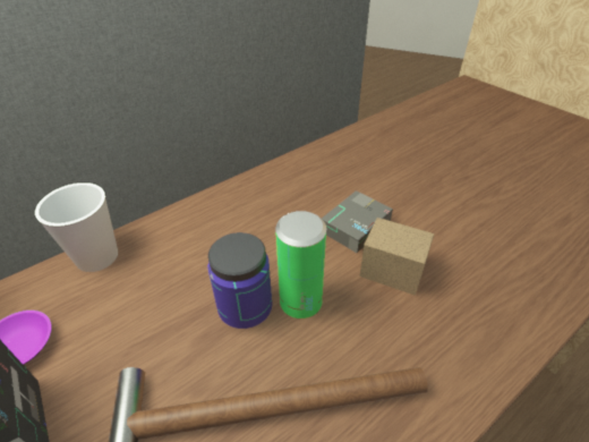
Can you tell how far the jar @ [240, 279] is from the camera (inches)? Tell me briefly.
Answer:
Maybe 16.6 inches.
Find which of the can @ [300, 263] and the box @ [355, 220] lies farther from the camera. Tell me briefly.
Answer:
Looks like the box.
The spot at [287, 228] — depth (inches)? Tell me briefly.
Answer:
Roughly 16.5 inches from the viewpoint.
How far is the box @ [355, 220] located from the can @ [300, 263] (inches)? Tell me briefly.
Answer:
Roughly 7.3 inches.
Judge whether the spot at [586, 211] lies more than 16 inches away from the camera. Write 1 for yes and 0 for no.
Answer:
1
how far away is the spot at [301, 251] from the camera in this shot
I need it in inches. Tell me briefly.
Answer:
Approximately 16.1 inches.
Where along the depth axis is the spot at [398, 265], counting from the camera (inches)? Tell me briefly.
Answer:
19.7 inches, roughly.
